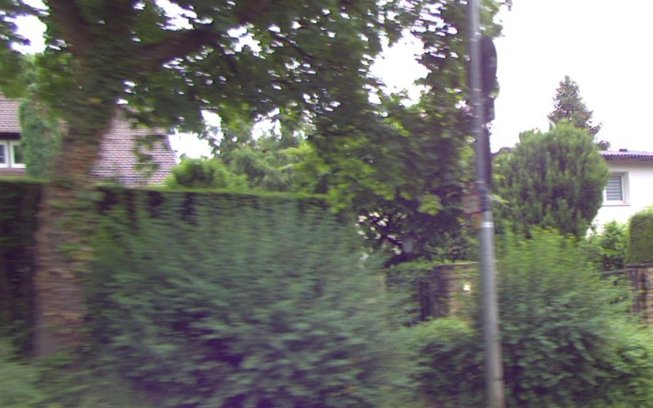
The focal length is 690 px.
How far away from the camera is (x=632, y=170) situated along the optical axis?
26278mm

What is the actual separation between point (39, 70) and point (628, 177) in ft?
75.9

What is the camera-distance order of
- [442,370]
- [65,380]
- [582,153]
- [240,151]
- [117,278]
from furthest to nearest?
[240,151]
[582,153]
[442,370]
[117,278]
[65,380]

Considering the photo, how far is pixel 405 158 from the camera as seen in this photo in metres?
8.03

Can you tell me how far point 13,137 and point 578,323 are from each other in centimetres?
2205

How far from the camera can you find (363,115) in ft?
24.7

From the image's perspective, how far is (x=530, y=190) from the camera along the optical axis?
634 inches

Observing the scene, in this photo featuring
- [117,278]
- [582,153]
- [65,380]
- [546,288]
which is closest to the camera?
[65,380]

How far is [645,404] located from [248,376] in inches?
188

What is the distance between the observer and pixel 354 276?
6687 millimetres

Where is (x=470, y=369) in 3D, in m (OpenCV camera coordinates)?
(1.75, 1.92, 8.16)

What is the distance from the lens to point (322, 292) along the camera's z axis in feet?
18.4

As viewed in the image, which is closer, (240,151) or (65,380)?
(65,380)

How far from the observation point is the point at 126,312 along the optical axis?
243 inches

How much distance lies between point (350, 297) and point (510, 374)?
241cm

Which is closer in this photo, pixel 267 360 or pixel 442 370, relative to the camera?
pixel 267 360

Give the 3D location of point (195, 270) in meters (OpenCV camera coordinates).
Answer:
(-1.09, 0.55, 5.95)

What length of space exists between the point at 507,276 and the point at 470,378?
1.67 metres

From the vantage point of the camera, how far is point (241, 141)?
24860mm

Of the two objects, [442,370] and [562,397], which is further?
[442,370]

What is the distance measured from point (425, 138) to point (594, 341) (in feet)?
9.41

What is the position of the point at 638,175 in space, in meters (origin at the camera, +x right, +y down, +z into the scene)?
(12.21, -1.10, 26.33)

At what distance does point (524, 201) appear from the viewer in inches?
634
